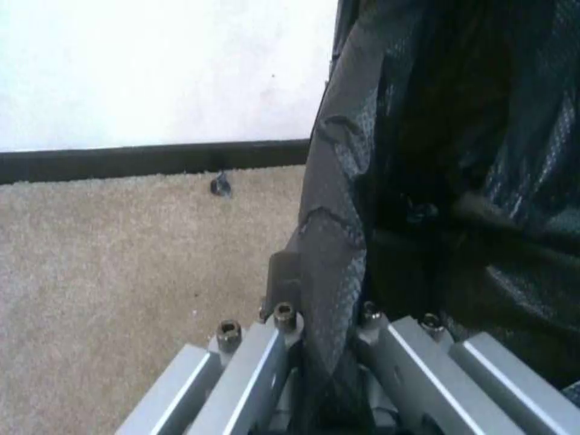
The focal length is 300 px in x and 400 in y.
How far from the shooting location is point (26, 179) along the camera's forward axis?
52.6 centimetres

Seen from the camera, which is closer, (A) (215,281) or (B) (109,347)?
(B) (109,347)

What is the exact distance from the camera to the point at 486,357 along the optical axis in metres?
0.079

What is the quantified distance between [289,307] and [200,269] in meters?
0.442

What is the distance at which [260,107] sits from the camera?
543mm

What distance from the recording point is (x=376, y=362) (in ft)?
0.316

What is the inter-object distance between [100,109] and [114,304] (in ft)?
0.787

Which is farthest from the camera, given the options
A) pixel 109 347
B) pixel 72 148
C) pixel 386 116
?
pixel 72 148

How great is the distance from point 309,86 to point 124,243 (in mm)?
391

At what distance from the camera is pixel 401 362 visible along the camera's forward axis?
84 mm

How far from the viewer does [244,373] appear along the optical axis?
0.259ft

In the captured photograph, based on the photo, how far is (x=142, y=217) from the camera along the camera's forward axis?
538 mm

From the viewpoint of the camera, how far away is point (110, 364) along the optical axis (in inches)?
16.90

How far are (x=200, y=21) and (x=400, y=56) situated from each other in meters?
0.380

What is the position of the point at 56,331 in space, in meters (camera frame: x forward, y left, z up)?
(0.435, 0.347, -0.124)

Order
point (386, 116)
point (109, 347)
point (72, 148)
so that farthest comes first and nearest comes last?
1. point (72, 148)
2. point (109, 347)
3. point (386, 116)

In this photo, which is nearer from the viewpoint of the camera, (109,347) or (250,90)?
(109,347)

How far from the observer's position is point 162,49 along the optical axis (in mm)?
435

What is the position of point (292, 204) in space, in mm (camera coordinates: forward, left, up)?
(612, -7, 25)

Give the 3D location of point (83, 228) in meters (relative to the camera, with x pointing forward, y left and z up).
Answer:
(0.511, 0.361, -0.011)

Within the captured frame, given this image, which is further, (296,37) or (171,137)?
(171,137)

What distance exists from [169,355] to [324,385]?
423 mm

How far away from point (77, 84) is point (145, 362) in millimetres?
333
